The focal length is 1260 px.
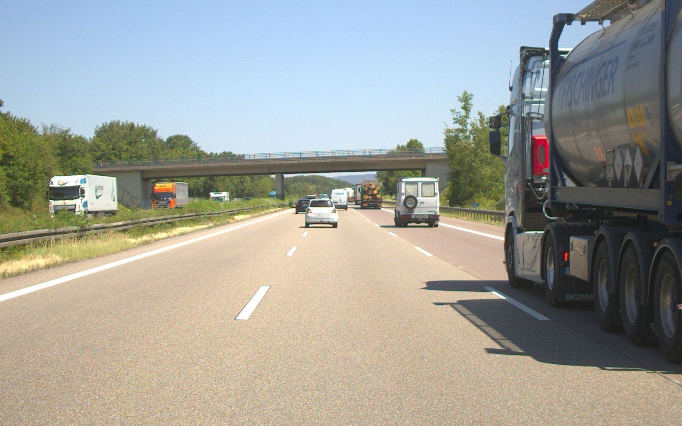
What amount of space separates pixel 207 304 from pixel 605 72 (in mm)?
6754

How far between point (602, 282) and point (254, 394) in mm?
7239

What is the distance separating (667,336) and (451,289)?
9657mm

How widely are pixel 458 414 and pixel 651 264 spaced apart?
4.24m

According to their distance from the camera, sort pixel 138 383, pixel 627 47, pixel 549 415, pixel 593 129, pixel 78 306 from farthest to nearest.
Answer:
pixel 78 306 → pixel 593 129 → pixel 627 47 → pixel 138 383 → pixel 549 415

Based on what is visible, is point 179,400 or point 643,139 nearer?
point 179,400

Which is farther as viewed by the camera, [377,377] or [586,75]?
[586,75]

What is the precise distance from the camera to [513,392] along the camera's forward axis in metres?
10.1

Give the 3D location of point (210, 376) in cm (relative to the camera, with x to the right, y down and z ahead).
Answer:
(-113, 141, 1089)

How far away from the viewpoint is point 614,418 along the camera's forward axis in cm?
900

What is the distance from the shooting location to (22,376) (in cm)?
1091

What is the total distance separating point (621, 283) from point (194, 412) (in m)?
6.37

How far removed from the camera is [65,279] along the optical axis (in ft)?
79.2

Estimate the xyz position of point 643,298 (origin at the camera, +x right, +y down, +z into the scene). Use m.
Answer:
(3.13, 0.88, 13.04)

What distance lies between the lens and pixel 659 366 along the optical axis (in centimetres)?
1176

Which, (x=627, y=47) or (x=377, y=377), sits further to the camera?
(x=627, y=47)

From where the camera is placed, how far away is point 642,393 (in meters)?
10.1

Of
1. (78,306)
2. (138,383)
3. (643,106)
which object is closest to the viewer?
(138,383)

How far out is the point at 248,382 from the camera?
10.6 metres

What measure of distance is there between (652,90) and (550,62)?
7190mm

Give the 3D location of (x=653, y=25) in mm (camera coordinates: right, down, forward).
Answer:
(3249, -1935, 13071)

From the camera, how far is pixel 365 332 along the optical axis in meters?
14.5

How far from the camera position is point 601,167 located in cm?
1583
